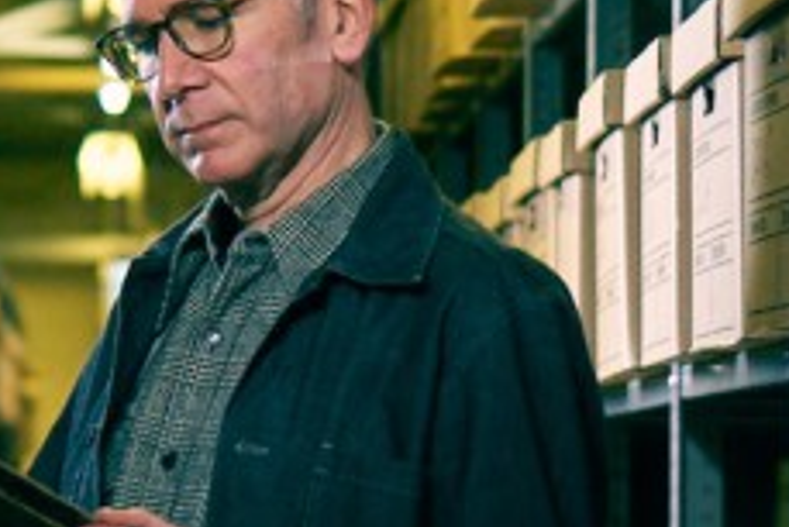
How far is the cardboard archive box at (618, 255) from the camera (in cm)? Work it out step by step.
Edge pixels: (615, 130), (615, 381)
Real size ≈ 34.5 cm
Size in the image = 381 - 130 = 251 px
Focal length ≈ 2180 px
Distance = focal length * real size / size in the image = 2180 * 34.5 / 251 = 299.6 cm
